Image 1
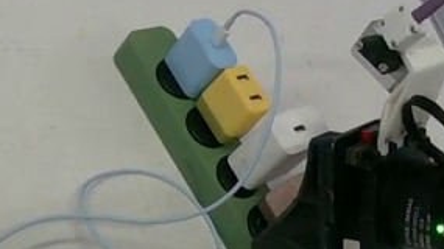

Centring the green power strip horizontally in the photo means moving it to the right.
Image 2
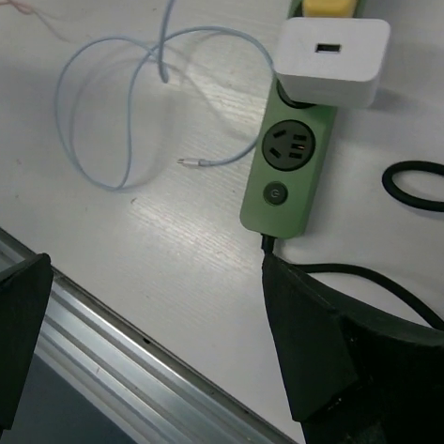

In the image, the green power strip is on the right.
